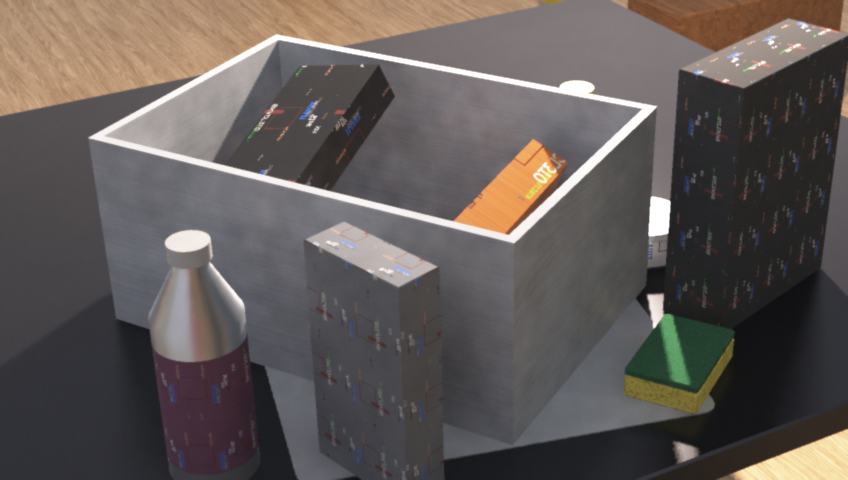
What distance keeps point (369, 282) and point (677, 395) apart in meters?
0.29

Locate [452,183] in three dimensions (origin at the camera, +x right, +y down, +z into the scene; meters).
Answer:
(0.026, -0.052, 1.267)

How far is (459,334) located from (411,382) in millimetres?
95

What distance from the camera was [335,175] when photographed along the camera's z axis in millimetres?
1149

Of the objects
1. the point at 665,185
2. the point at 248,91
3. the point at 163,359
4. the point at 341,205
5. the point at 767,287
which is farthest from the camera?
the point at 665,185

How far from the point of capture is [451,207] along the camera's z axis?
1279 millimetres

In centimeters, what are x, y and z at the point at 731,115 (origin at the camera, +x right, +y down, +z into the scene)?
(23.4, -9.5, 105.6)

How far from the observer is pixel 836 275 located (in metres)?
1.23

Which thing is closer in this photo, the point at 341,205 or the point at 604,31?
the point at 341,205

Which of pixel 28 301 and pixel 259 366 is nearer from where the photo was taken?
pixel 259 366

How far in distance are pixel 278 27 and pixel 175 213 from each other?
2824 millimetres

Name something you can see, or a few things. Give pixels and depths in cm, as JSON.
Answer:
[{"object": "box", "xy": [752, 171], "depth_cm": 109.1}]

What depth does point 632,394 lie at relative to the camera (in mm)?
1068

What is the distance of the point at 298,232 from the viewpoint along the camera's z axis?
1.04 m

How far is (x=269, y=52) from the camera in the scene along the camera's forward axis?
128.9 cm

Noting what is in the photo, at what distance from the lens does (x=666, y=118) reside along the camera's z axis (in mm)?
1535

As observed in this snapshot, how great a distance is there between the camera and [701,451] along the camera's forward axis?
1012 millimetres

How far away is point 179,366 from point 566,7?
107.0 centimetres
